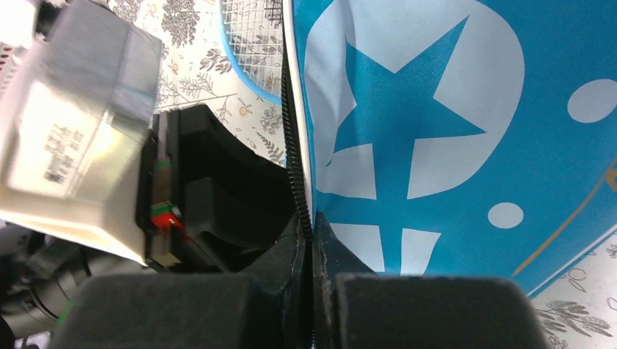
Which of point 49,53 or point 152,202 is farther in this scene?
point 152,202

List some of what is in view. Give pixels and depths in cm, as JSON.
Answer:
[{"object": "blue cover", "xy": [436, 109], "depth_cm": 19.4}]

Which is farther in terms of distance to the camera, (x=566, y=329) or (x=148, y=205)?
(x=566, y=329)

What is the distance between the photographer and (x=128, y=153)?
3.72 inches

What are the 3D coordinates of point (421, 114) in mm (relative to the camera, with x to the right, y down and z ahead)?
(69, -40, 196)

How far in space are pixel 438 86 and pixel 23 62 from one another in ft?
0.618

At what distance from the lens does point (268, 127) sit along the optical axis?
29.4 centimetres

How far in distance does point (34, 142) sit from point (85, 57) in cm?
2.7

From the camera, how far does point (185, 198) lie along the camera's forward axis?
12.3cm

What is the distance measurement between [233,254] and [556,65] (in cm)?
19.9

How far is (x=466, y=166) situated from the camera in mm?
201

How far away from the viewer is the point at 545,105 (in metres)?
0.181

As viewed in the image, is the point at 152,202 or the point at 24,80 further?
the point at 152,202

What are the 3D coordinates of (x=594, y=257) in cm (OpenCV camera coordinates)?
(17.2, 4.8, 18.9)

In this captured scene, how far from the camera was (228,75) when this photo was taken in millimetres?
308

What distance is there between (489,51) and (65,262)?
24.4 cm

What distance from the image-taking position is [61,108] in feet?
0.255

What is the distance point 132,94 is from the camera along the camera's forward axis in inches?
3.42
